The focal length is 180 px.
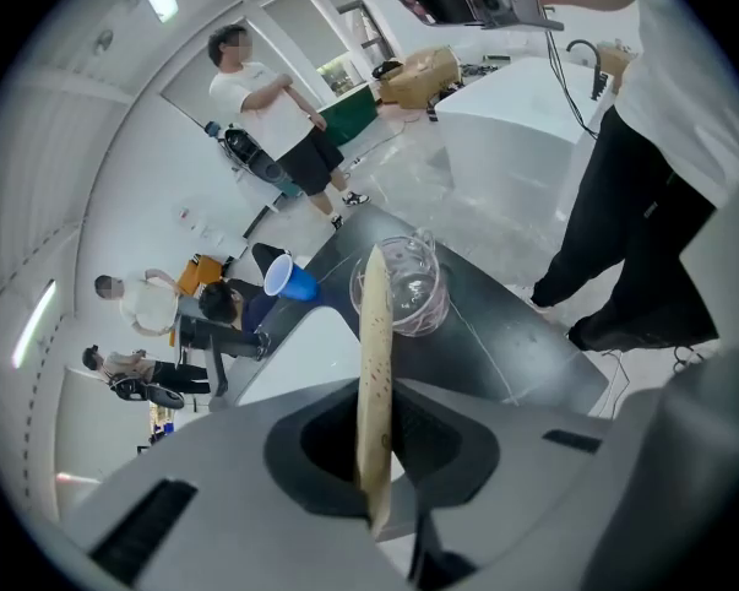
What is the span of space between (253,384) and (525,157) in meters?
1.290

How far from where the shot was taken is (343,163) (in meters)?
1.976

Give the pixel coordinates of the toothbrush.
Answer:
(375, 348)

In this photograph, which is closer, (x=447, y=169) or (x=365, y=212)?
(x=365, y=212)

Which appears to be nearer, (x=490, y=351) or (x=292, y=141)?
(x=490, y=351)

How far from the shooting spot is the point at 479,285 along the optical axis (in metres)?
0.201

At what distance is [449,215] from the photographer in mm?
1105

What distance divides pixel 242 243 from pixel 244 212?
0.493 meters

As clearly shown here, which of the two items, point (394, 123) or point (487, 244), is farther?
point (394, 123)

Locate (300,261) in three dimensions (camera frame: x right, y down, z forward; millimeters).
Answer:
(-655, -320, 1690)

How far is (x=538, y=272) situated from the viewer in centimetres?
75.3

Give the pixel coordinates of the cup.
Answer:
(406,286)

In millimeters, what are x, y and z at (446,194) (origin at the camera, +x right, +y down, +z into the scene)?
(553, -728, 1164)

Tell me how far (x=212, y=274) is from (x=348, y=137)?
9.475 ft

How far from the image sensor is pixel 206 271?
229.9 cm

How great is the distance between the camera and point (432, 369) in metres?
0.198

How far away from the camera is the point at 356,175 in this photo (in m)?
1.750

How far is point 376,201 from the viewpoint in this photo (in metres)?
1.457

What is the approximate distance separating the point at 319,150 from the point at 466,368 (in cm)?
151.2
